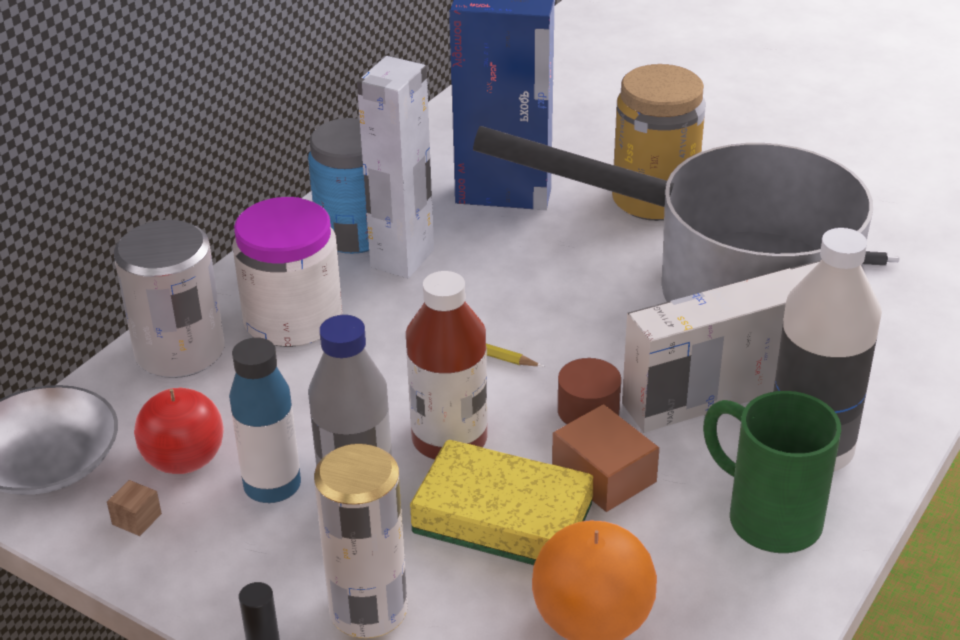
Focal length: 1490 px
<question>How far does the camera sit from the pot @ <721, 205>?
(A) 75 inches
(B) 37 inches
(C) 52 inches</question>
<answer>C</answer>
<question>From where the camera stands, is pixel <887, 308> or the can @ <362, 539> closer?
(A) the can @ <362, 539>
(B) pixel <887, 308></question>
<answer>A</answer>
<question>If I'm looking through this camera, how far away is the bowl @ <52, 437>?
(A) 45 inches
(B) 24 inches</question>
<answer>A</answer>
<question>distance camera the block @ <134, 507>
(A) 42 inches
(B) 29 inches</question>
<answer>A</answer>
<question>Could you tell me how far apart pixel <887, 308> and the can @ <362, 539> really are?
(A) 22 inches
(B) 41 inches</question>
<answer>A</answer>
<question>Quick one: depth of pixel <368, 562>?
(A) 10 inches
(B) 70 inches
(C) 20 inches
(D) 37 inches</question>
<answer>D</answer>
